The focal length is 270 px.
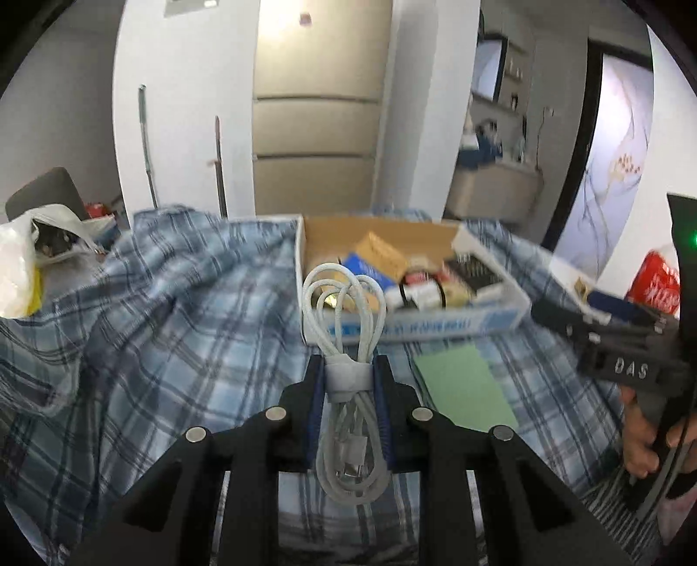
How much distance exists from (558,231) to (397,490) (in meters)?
2.147

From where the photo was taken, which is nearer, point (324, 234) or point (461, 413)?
point (461, 413)

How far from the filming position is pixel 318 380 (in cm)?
10.1

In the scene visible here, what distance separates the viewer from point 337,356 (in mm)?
120

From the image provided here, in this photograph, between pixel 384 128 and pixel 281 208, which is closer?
pixel 281 208

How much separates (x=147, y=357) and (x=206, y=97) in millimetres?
1517

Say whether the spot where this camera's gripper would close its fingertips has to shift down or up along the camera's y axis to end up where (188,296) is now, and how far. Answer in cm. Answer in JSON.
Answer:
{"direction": "up", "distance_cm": 3.2}

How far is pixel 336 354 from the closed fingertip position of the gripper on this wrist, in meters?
0.012

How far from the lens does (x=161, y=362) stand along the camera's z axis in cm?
17.6

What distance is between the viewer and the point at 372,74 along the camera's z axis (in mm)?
798

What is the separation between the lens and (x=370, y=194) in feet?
3.798

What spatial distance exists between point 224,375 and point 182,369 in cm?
3.7

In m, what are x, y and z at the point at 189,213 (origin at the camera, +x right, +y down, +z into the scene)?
(-0.251, -0.126, 0.356)

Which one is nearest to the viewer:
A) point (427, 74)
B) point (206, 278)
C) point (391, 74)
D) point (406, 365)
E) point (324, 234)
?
point (406, 365)

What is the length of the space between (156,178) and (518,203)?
7.635 ft

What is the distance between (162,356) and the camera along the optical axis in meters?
0.181

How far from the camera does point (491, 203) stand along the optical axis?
142.9 cm

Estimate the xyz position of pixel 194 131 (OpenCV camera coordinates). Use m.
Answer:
(-0.861, -0.909, 1.110)

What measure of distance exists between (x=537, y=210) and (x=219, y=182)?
2160 millimetres

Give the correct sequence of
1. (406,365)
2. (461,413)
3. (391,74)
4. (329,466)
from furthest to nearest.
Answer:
1. (391,74)
2. (406,365)
3. (461,413)
4. (329,466)

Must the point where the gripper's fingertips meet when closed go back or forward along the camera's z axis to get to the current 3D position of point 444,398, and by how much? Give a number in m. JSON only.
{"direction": "forward", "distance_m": 0.058}

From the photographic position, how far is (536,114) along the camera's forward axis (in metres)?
1.345

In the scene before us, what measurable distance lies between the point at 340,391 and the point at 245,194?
5.319 feet

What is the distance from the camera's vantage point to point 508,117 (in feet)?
4.769

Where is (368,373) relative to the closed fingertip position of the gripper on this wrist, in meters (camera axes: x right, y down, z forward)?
(0.009, 0.001, -0.015)

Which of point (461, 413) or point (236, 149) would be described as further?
point (236, 149)

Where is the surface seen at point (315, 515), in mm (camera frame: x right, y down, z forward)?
(-20, 132, 118)
